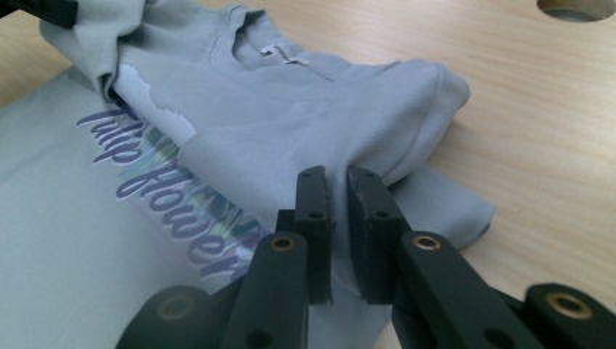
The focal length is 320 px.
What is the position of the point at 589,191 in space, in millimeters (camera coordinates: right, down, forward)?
(138, 8, 153)

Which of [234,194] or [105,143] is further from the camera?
[105,143]

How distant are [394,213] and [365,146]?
0.05 metres

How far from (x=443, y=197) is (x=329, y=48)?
15.7cm

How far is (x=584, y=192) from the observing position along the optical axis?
153 millimetres

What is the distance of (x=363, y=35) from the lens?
0.25m

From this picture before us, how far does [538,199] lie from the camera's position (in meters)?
0.15

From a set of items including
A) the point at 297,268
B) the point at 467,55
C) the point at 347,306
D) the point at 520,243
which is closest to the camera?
the point at 297,268

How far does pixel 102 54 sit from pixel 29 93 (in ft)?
0.39

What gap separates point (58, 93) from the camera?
0.27 m

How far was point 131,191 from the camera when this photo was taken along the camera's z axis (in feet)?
0.65

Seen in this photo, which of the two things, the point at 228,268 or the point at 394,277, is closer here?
the point at 394,277

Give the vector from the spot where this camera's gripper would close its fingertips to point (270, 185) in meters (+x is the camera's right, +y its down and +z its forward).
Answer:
(-0.025, -0.002, 0.024)

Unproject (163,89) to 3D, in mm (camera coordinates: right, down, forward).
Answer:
(-93, -55, 204)

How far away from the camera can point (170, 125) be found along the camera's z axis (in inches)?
7.50

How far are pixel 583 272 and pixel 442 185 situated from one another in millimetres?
66

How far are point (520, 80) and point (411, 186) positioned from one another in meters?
0.12

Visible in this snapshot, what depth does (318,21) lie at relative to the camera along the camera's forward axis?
0.28 m

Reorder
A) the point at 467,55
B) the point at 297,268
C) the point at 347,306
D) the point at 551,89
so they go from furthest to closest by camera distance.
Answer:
1. the point at 467,55
2. the point at 551,89
3. the point at 347,306
4. the point at 297,268

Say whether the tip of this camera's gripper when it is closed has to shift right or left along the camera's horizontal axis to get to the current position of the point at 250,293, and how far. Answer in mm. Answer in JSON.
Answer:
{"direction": "left", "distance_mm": 19}

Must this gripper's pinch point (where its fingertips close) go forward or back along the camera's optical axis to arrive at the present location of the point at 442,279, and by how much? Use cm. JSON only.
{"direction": "back", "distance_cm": 5.4}

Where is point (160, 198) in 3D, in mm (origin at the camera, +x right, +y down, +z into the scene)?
(-89, 15, 190)

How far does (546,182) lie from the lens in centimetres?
15.9

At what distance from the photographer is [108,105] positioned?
0.25 m

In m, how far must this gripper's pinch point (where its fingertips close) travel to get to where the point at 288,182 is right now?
0.03

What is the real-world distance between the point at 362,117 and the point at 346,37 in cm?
15.0

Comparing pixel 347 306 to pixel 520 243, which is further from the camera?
pixel 520 243
